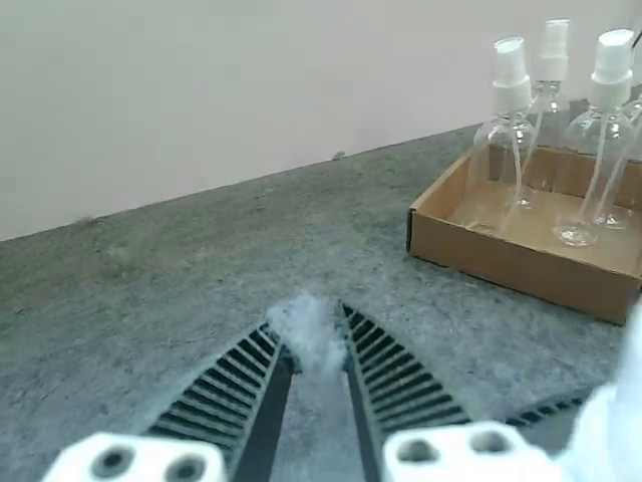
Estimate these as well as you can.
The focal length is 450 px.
Query: depth from camera for the small whitish tuft at (x=306, y=337)
Report lengths in inches. Reply in plain English.
Result: Depth: 4.4 in.
Query: How far away from the viewer does the surface at (x=98, y=329) sit? Report lengths in inches. Reply in plain English.
Result: Roughly 12.1 in.
Query: Kindly provide the distance between the small whitish tuft at (x=306, y=337) and the surface at (x=321, y=64). Report lengths in inches. Reply in plain English.
Result: Roughly 15.6 in.
Query: Who's farther from the camera here, the surface at (x=265, y=202) or the surface at (x=470, y=455)? Reply in plain English.
Result: The surface at (x=265, y=202), by depth.
Query: which is nearer, the surface at (x=141, y=352) or the surface at (x=213, y=201)
Reply in plain English.
Result: The nearer one is the surface at (x=141, y=352).
Query: In this picture, how far from the camera is the surface at (x=321, y=64)? Report lengths in inches. Reply in plain English.
Result: 17.9 in, roughly.
